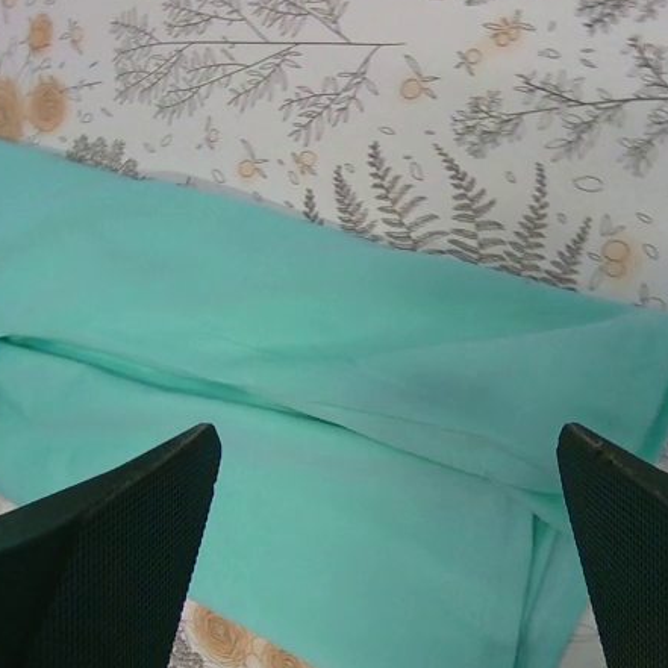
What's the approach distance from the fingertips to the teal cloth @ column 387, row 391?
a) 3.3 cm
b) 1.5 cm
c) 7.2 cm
c
